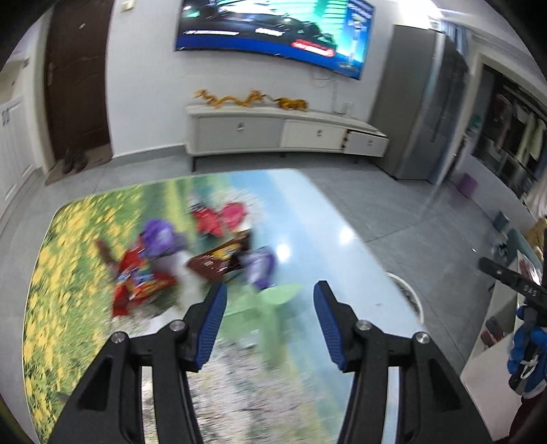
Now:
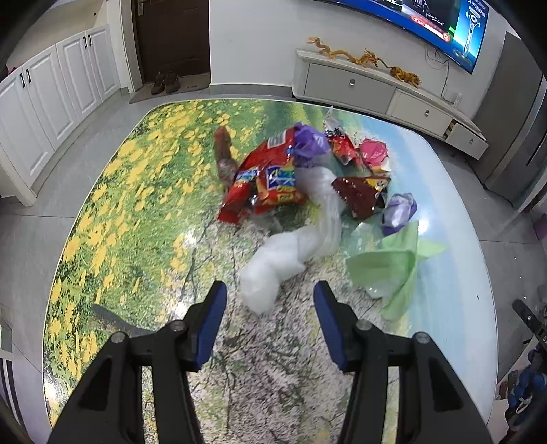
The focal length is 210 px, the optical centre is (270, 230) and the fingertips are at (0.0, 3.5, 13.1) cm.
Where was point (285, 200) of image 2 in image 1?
[152, 290]
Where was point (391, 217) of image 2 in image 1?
[249, 275]
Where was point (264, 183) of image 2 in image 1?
[133, 283]
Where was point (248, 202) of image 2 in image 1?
[128, 299]
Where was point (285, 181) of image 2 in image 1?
[145, 278]
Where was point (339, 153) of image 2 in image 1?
[199, 228]
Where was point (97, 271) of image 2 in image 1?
[51, 366]
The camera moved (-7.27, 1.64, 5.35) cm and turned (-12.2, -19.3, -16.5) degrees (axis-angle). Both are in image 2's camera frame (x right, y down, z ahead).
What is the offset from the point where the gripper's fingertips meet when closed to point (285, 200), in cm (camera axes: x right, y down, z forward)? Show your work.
Same point in image 1: (152, 290)
Lens distortion: too large to triangulate
Depth: about 17.2 cm
Right of the camera = (x - centre x) * depth / focal length = (285 - 270) * 17.2 / 210 = 1.2 cm
Down from the camera = (y - centre y) * depth / focal length = (200 - 230) * 17.2 / 210 = -2.5 cm
Offset = (right, down, depth) - fingertips = (1.2, -2.5, 17.2) - (0.0, 3.5, 13.1) = (1.2, -6.0, 4.1) cm
Between the fingers? no
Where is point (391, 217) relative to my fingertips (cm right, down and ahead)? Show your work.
Same point in image 1: (249, 275)
Lens distortion: too large to triangulate
Depth: about 18.6 cm
Right of the camera: about 12.1 cm
Down from the camera: about -1.2 cm
Offset = (right, down, depth) - fingertips = (12.1, -1.2, 18.6) - (0.0, 3.5, 13.1) = (12.1, -4.7, 5.5) cm
Between the fingers? no
